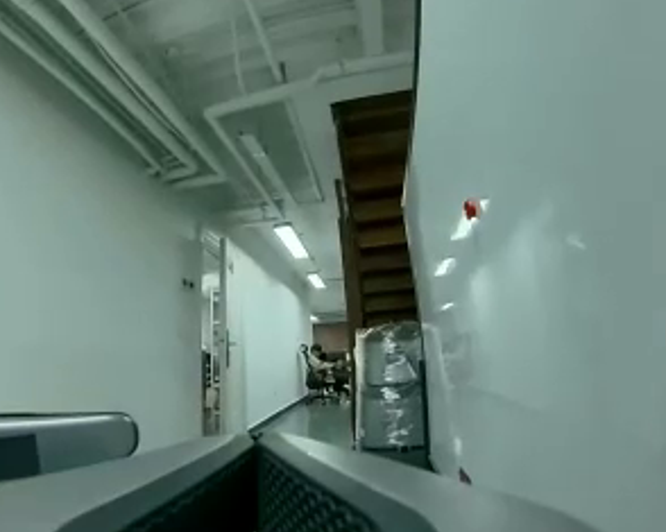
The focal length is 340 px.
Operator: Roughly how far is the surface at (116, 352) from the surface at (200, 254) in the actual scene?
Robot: 128 centimeters
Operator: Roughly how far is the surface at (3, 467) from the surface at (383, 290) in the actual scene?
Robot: 321 centimeters
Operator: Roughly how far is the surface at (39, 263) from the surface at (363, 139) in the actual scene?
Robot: 207 centimeters
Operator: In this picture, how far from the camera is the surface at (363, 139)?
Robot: 229 centimeters
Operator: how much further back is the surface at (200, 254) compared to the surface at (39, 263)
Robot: 156 centimeters
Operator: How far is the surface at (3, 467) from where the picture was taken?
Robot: 9 centimeters
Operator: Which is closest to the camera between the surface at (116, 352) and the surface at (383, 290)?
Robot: the surface at (116, 352)
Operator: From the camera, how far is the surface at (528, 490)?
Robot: 34 centimeters
